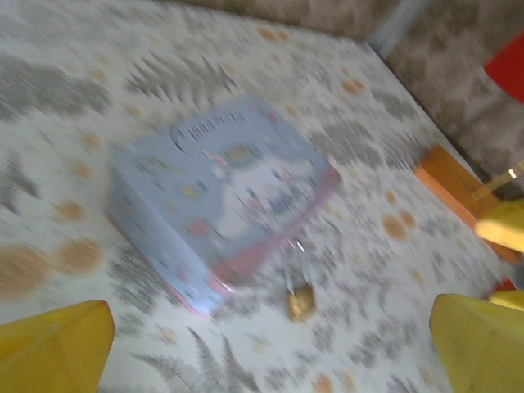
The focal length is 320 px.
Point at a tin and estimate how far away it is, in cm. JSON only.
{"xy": [217, 192], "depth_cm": 23.6}
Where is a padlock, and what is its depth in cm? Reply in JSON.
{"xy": [300, 303], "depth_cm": 28.1}
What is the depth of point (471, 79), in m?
0.679
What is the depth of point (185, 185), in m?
0.226
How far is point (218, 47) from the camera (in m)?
0.482
